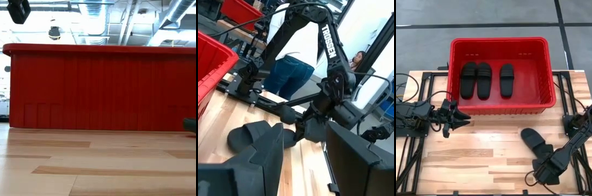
What is the direct line distance between the surface at column 204, row 14 and the surface at column 306, row 127? (Unit: centimetres) Round it.
481 cm.
Report the depth value at the surface at column 236, row 127. (Unit: centimetres) Round it.
55 cm.
What depth would a depth sensor at the camera report for the surface at column 284, row 153? (Unit: centimetres) Round it.
56 cm.
